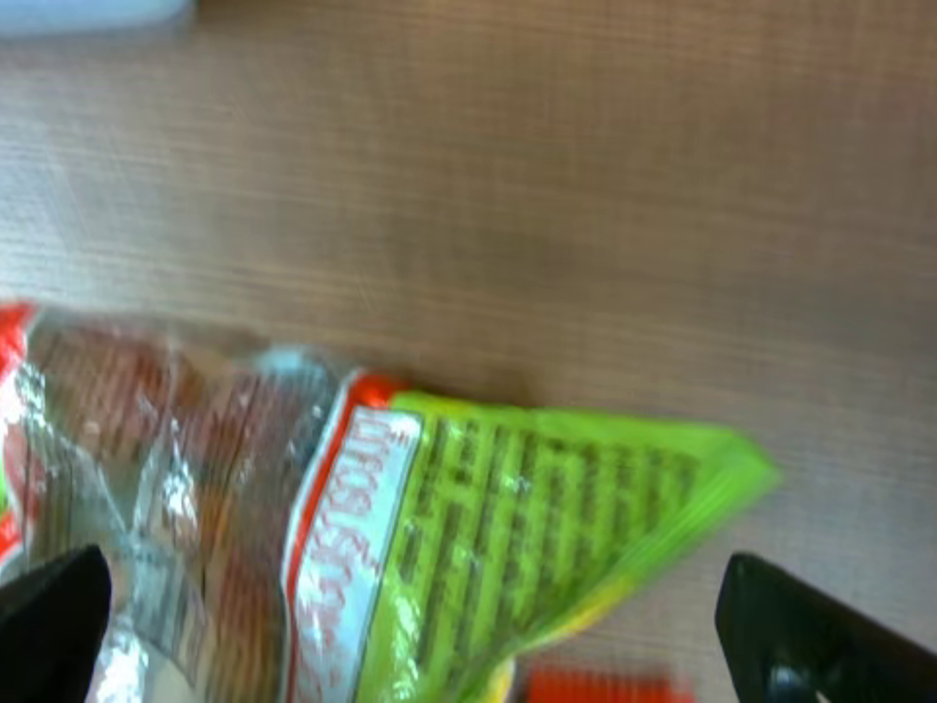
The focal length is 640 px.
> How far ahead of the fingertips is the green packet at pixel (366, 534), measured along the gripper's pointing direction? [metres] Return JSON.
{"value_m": 0.036}
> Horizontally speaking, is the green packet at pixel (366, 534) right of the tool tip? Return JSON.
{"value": false}
